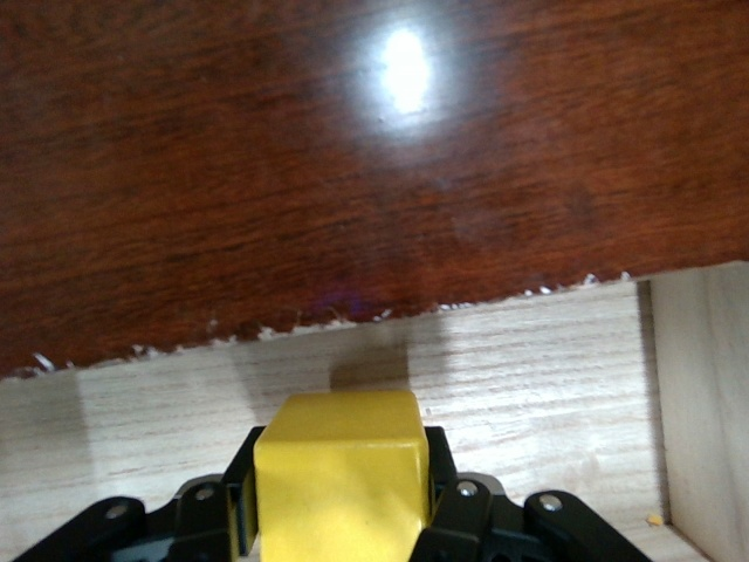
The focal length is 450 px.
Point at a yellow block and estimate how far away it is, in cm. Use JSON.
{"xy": [342, 457], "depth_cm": 12.6}
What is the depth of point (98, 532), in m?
0.10
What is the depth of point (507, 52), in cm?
9.6
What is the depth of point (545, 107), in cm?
9.6
